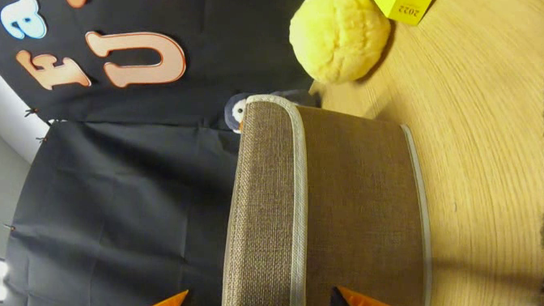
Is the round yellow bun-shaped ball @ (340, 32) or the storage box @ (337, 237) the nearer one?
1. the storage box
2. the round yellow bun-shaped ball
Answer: 1
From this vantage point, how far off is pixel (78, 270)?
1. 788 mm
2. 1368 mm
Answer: 1
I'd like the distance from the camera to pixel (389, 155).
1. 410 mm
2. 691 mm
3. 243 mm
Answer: 3
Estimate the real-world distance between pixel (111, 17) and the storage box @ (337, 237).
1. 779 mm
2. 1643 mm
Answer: 1
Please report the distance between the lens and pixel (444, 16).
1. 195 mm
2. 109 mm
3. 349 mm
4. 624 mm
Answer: 1
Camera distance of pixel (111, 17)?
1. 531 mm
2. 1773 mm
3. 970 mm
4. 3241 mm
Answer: 1
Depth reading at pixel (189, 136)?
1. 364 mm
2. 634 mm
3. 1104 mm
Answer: 3
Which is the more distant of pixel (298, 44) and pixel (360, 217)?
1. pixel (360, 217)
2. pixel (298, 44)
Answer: 2
